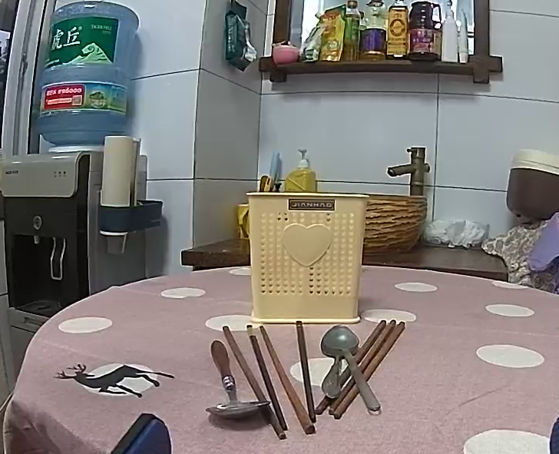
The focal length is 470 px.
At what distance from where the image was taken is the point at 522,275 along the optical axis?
0.920 meters

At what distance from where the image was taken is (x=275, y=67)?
4.925ft

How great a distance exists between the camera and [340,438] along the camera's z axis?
287 mm

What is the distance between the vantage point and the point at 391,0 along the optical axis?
1381 millimetres

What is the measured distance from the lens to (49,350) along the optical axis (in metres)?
0.450

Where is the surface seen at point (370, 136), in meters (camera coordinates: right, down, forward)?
(0.285, -0.295, 1.481)

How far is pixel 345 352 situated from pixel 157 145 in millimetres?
1017

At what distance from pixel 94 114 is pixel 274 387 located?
1.004 meters

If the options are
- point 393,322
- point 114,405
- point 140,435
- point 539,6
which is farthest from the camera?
point 539,6

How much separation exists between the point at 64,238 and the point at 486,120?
124.6cm

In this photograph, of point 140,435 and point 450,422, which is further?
point 450,422

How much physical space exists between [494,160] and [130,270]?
1.121 m

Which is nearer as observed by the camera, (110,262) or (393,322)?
(393,322)

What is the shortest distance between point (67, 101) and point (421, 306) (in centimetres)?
98.8

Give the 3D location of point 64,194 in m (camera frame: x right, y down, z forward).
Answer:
(-0.520, -0.088, 1.057)

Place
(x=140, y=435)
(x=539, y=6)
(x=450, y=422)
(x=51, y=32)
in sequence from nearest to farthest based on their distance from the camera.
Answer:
(x=140, y=435), (x=450, y=422), (x=51, y=32), (x=539, y=6)

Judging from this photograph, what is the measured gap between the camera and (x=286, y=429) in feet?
0.990

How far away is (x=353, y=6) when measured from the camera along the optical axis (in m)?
1.401

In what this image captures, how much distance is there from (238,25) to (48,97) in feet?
1.894

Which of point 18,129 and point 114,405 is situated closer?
point 114,405

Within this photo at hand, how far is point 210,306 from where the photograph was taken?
651 mm

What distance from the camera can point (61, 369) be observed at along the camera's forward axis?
40.0cm

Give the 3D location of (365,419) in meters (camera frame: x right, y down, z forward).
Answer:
(0.059, 0.137, 0.314)
